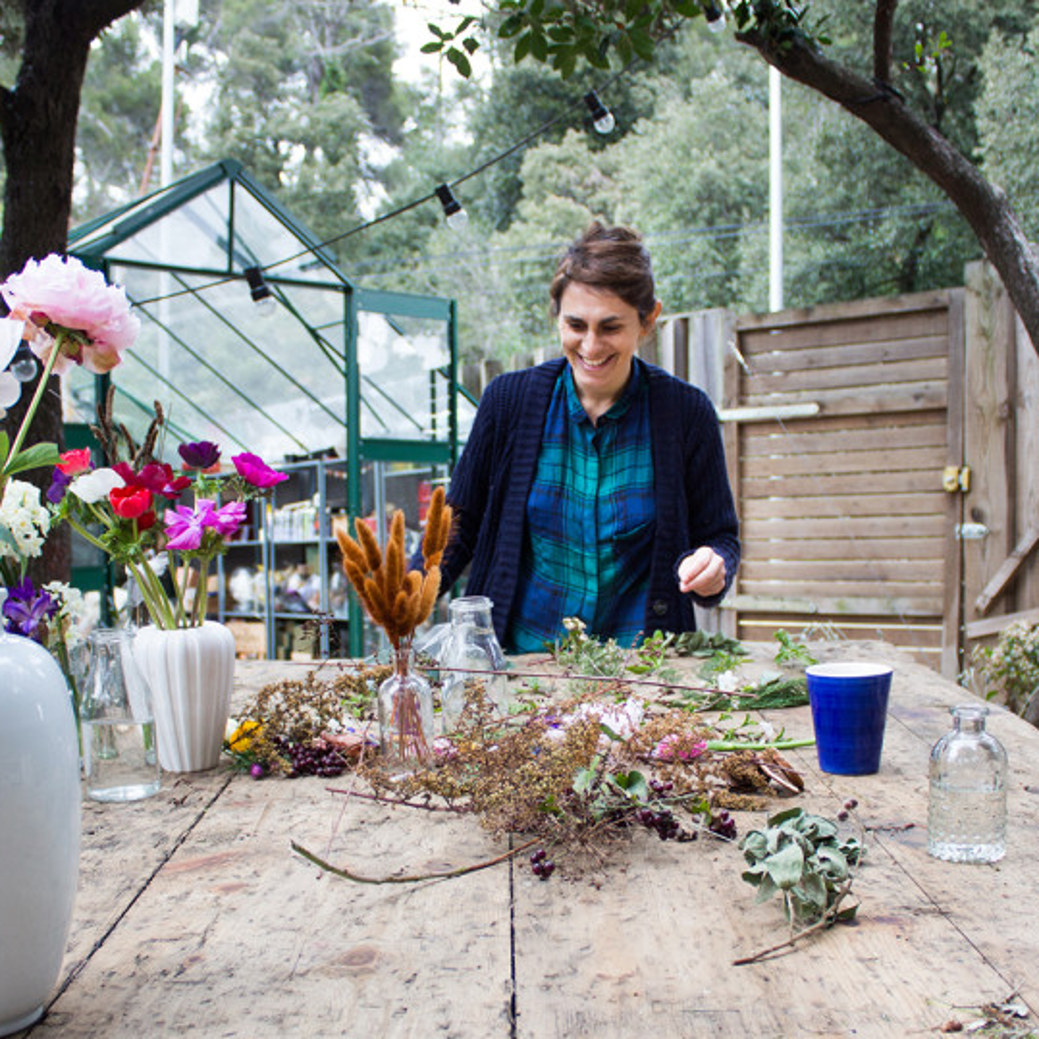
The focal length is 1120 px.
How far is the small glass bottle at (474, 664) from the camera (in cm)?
159.8
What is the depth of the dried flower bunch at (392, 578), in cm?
124.4
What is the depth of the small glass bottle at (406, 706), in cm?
139.6
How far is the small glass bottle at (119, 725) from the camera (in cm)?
143.9
